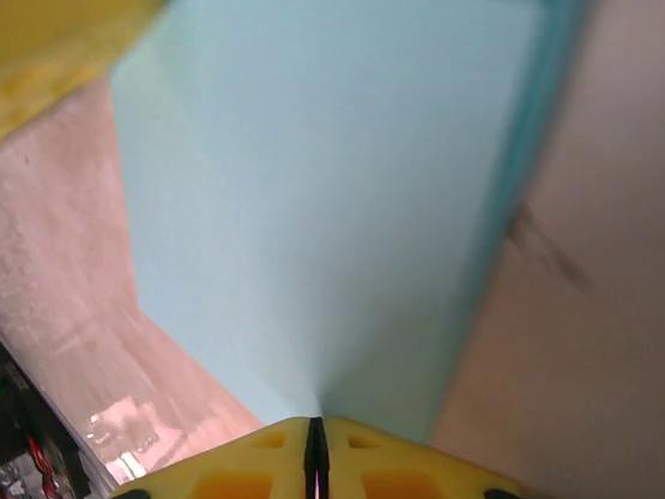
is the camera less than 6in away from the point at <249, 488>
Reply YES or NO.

YES

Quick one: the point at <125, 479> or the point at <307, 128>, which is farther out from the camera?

point at <125, 479>

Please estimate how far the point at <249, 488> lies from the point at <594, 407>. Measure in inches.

1.9

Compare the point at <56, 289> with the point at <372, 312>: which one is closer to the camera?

point at <372, 312>

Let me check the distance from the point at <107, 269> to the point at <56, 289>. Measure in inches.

2.8

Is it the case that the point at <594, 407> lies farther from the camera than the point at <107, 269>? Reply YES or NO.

NO

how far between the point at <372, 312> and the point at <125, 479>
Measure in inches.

8.8

